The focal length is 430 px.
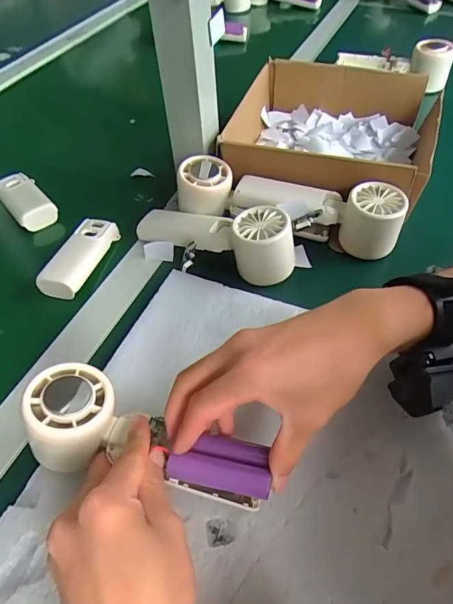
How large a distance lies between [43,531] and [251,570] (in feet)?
0.446

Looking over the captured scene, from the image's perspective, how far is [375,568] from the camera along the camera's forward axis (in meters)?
0.258

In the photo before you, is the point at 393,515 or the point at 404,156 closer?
the point at 393,515

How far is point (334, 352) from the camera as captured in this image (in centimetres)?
25.0

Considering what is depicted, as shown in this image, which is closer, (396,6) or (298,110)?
(298,110)

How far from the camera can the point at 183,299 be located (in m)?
0.399

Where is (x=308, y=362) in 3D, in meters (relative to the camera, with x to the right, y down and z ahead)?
(0.047, 0.035, 0.245)

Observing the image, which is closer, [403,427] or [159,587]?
[159,587]

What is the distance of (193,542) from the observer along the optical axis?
27.6 centimetres

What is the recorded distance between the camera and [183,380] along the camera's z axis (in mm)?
270

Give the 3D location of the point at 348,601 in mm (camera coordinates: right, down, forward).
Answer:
(72, 176, 249)

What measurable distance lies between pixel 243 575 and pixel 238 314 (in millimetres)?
200

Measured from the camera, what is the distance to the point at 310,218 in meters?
0.410

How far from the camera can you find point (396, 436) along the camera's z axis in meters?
0.306

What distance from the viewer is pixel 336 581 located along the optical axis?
10.05 inches

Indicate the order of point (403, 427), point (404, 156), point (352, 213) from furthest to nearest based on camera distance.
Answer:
point (404, 156), point (352, 213), point (403, 427)

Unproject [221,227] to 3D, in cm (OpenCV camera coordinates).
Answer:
(-0.5, -7.3, 42.6)

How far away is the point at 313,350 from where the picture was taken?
0.247m

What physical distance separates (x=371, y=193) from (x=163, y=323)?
22.9 cm

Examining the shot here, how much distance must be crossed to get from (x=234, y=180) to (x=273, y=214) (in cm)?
10.0

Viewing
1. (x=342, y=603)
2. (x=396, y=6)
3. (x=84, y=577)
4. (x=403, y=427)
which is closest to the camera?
(x=84, y=577)

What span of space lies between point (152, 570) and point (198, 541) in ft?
0.258

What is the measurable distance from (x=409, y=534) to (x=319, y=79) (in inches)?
21.05
